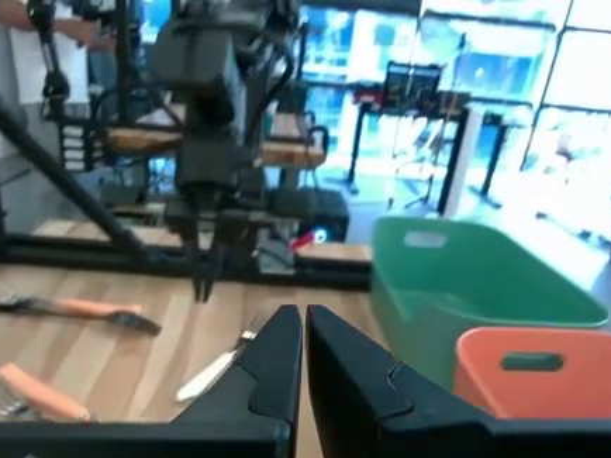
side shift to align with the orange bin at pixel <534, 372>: Right 224 millimeters
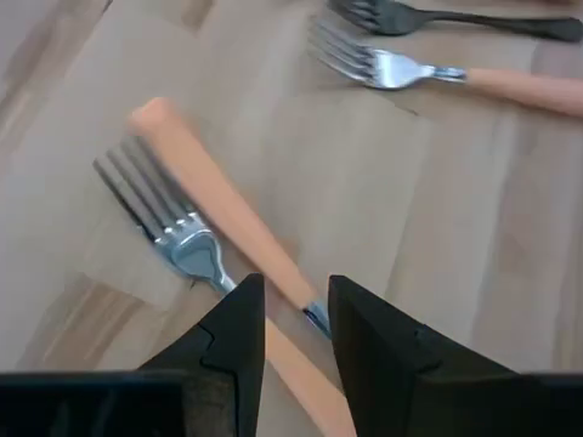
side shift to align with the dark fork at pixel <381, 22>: Right 56 millimeters
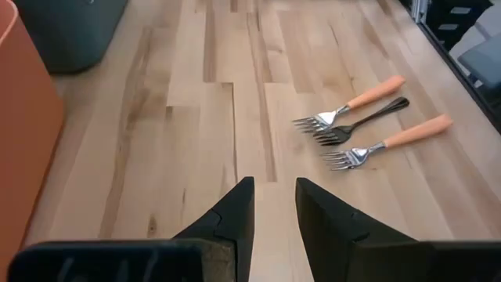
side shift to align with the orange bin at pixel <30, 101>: Left 213 millimeters
